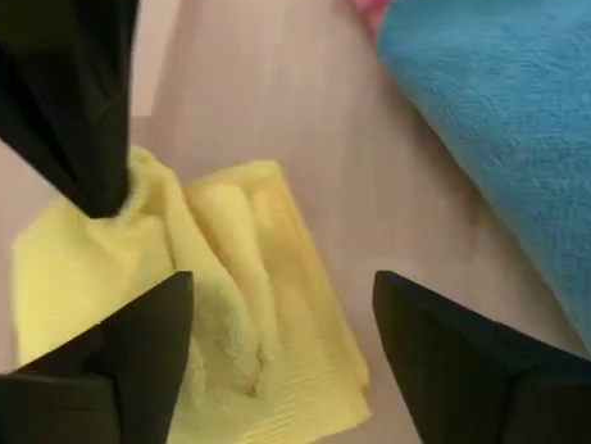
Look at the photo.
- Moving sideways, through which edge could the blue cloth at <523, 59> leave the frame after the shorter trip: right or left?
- right
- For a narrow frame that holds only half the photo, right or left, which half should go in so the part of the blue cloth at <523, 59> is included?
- right
